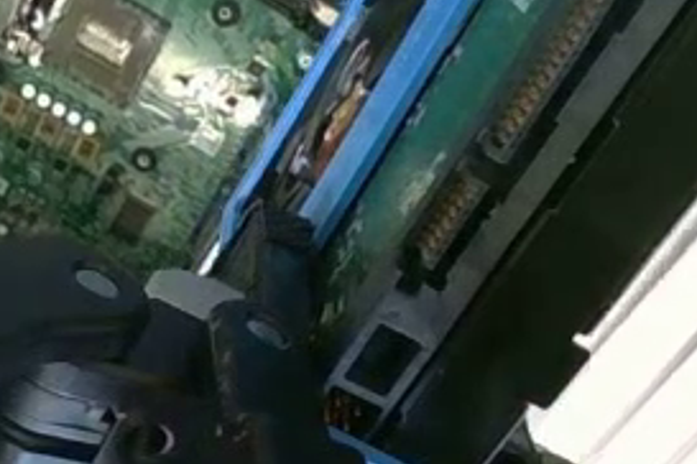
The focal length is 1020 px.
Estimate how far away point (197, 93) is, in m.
0.44
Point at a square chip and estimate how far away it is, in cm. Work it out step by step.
Pixel: (108, 39)
Opposite edges: (62, 17), (149, 65)
Span in pixels = √((149 − 62)² + (65 − 17)²) = 99 px
Real span ≈ 4.1 cm
Distance = focal length × real span ÷ span in pixels = 1020 × 4.1 ÷ 99 = 42.2 cm
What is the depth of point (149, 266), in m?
0.48
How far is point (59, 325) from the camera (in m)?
0.10
